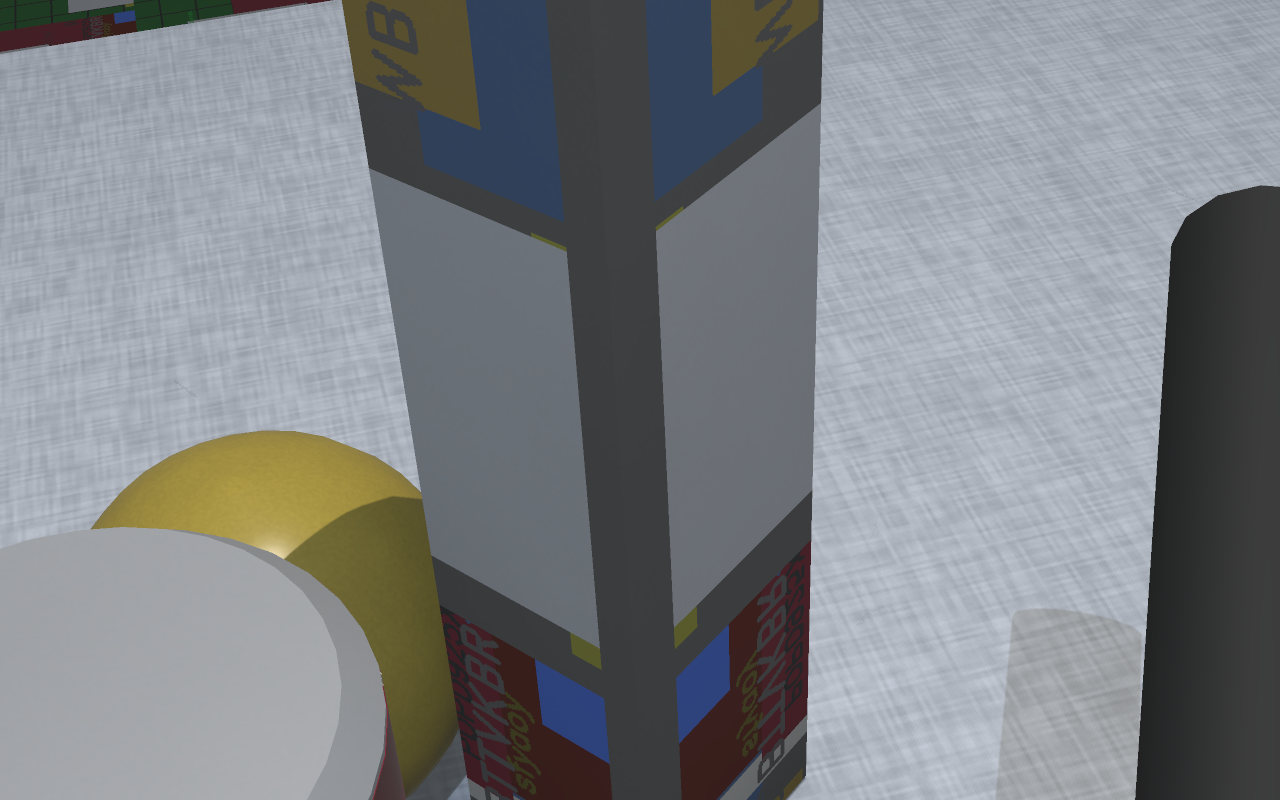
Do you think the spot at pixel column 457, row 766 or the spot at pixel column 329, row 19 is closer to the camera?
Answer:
spot at pixel column 457, row 766
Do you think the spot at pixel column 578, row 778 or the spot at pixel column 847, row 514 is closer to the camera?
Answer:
spot at pixel column 578, row 778
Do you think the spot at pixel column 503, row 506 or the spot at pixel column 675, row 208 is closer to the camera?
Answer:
spot at pixel column 675, row 208
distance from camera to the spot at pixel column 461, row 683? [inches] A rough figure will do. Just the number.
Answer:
12
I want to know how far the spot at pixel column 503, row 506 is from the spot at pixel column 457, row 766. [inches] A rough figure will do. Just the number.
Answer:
4
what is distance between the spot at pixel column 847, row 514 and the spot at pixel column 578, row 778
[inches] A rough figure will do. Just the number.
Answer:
4
